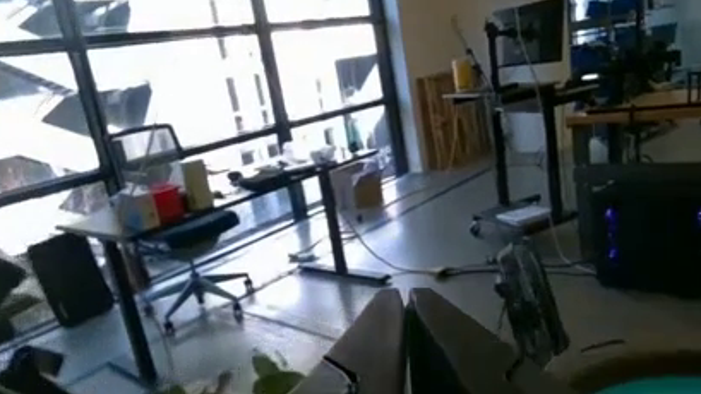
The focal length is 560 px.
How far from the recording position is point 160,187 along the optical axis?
7.500ft

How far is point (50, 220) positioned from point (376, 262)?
2.028 metres

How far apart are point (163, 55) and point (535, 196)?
2773 mm

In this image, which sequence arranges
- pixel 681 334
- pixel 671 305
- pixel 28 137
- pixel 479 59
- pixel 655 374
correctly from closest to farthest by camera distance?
pixel 655 374, pixel 681 334, pixel 671 305, pixel 28 137, pixel 479 59

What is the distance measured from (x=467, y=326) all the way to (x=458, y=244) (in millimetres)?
3680

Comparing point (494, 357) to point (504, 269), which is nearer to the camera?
point (494, 357)

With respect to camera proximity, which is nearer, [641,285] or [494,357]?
[494,357]

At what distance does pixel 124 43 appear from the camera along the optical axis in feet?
12.091

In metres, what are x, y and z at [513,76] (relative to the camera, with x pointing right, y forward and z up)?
(0.968, 3.295, 0.716)

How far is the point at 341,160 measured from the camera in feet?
9.782

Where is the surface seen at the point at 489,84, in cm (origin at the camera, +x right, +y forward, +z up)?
(83.9, 335.3, 67.6)

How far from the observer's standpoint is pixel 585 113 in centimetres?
283.2

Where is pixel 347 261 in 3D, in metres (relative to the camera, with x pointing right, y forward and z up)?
(-0.020, 3.691, -0.429)

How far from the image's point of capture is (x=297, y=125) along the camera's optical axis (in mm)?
4753

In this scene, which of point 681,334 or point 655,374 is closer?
point 655,374

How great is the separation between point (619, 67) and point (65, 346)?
3384mm

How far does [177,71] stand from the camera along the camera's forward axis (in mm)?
3945

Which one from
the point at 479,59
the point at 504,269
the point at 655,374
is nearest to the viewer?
the point at 655,374

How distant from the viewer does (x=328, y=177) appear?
3265mm

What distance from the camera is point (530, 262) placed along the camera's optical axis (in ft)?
6.295

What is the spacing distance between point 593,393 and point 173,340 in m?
2.991

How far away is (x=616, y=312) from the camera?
8.037 ft

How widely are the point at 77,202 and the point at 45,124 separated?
511 millimetres
